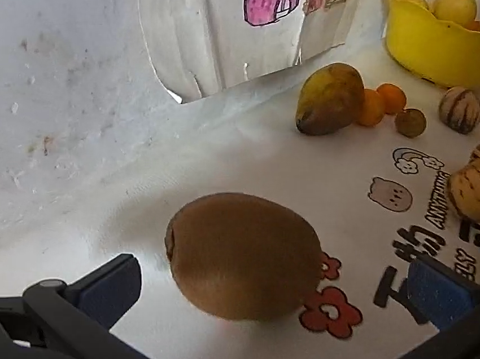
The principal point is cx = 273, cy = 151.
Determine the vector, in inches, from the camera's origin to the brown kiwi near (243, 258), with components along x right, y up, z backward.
(-0.4, -1.4, -5.7)

